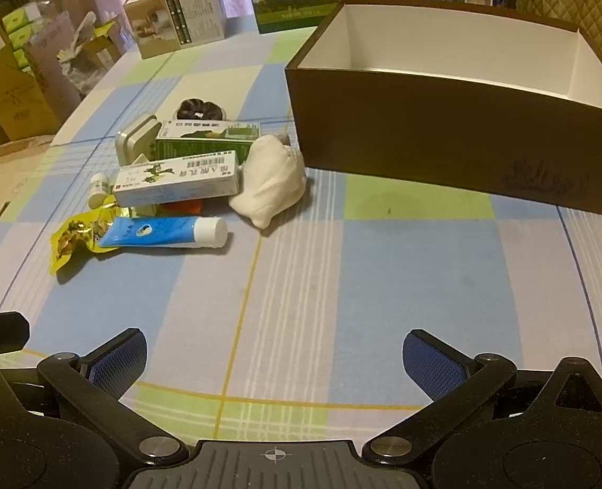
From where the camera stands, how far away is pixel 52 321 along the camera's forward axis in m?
0.333

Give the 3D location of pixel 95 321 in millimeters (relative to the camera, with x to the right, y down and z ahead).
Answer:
(-190, 73, 329)

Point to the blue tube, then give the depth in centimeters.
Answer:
(165, 233), 36.5 centimeters

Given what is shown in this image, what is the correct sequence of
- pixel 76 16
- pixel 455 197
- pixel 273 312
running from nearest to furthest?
pixel 273 312
pixel 455 197
pixel 76 16

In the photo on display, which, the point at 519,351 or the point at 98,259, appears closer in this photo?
the point at 519,351

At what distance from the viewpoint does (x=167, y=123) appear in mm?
418

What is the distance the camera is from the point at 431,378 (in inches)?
4.19

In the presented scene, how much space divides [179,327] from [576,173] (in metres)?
0.388

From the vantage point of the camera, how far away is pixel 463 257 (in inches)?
12.70

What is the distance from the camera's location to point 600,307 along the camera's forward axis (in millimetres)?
266

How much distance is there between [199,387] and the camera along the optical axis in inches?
10.99

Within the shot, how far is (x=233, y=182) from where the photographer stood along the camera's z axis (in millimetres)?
369

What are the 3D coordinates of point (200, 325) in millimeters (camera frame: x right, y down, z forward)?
(-83, 67, 315)

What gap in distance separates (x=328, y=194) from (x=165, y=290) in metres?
0.183

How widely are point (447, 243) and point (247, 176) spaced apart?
0.197 m

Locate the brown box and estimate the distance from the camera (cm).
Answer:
(461, 148), 33.7 cm

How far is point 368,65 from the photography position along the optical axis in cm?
54.8

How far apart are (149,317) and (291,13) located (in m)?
0.626

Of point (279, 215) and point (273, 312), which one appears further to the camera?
point (279, 215)
